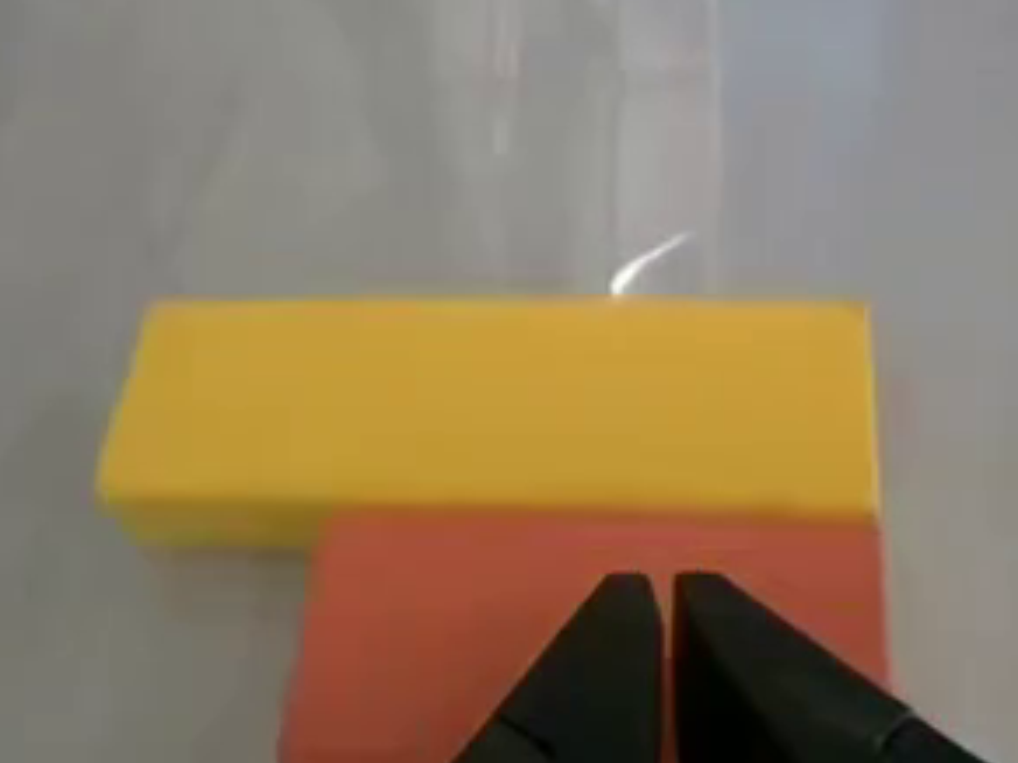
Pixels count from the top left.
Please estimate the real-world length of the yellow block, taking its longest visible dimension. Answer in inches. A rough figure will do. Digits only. 3
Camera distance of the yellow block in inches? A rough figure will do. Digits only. 5
